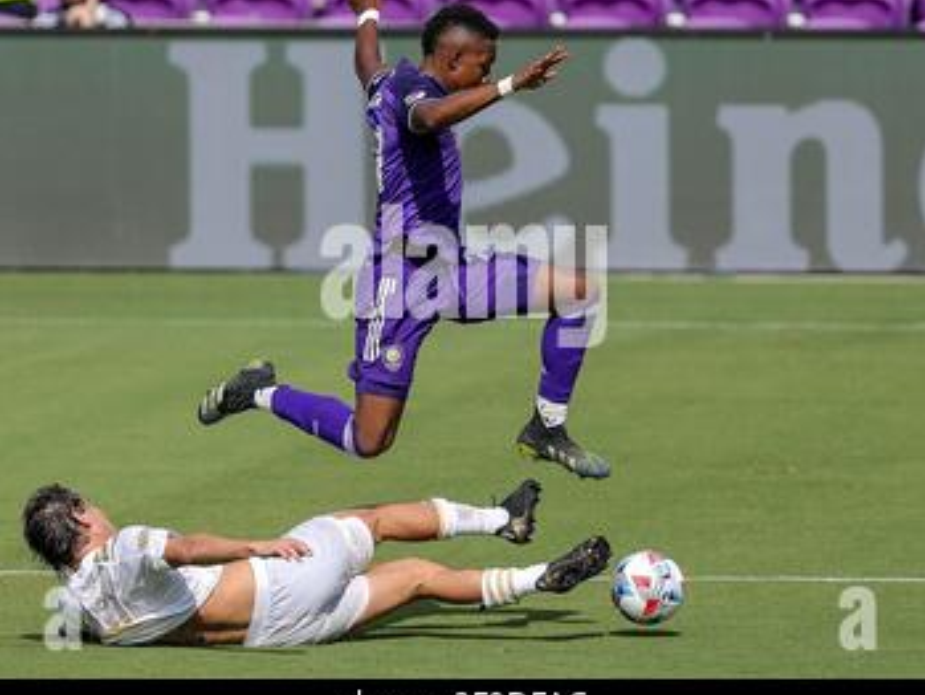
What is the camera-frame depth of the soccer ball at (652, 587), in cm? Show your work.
Edges: (648, 549), (648, 625)
Physical size across the line of sight ≈ 29.9 cm
Apparent size = 625 − 549 = 76 px
Focal length ≈ 3380 px
Depth = focal length × physical size ÷ apparent size = 3380 × 29.9 ÷ 76 = 1329.8 cm
